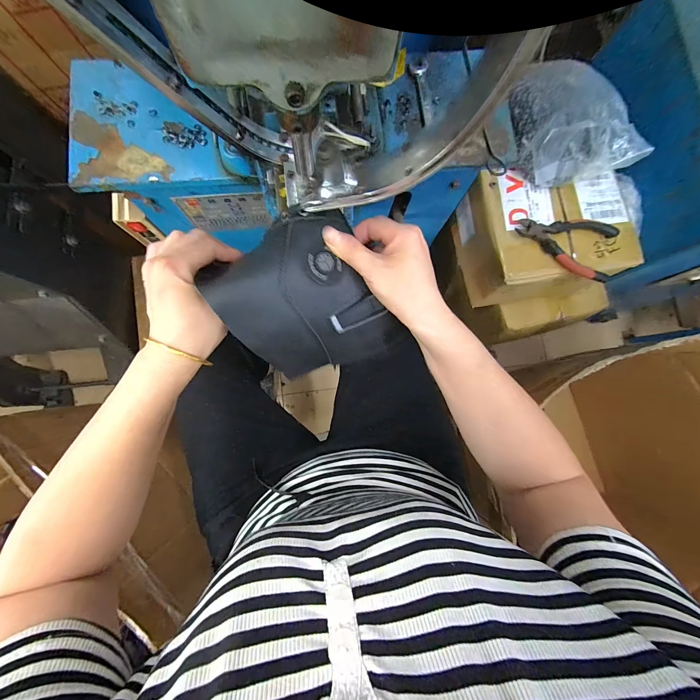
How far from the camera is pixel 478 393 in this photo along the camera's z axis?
0.273 metres

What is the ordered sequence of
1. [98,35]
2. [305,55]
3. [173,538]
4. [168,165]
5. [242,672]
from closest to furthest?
1. [305,55]
2. [242,672]
3. [98,35]
4. [168,165]
5. [173,538]

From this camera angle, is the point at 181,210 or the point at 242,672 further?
the point at 181,210

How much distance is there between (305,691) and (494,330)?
0.616m

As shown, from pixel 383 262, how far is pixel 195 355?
0.588ft

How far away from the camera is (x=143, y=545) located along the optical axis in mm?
492

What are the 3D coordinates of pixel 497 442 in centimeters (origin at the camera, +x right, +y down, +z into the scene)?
(13.9, 8.7, 28.0)

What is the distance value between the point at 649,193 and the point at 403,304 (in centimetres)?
62.9

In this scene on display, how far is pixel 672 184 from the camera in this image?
0.504 meters

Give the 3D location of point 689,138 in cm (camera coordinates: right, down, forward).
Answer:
(54.0, -33.7, 47.4)

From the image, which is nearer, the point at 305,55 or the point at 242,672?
the point at 305,55

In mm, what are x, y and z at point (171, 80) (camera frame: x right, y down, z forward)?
(-125, -188, 208)

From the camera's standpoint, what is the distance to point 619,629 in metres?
0.156

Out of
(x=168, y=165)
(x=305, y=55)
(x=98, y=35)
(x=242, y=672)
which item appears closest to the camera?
(x=305, y=55)

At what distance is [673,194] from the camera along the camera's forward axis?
50.7cm

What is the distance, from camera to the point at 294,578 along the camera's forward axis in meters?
0.186

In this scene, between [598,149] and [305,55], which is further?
[598,149]

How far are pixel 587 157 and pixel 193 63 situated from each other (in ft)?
1.733

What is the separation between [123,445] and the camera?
0.777ft

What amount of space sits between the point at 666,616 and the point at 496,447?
0.135m

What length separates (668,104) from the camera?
50.1 centimetres

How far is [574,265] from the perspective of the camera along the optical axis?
17.48 inches

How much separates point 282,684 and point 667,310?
57.13 inches
